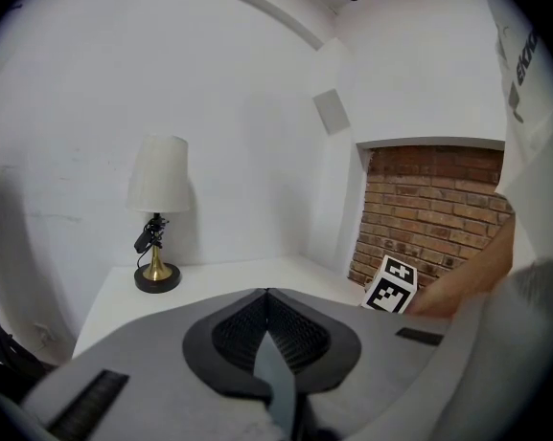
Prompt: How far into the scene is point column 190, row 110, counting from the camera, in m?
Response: approximately 0.359 m

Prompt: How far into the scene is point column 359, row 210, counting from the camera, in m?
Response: approximately 0.813 m

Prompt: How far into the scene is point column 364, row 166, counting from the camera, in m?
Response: approximately 0.785 m

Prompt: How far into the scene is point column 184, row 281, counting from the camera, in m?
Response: approximately 0.362 m

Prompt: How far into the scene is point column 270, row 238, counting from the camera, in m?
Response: approximately 0.654 m

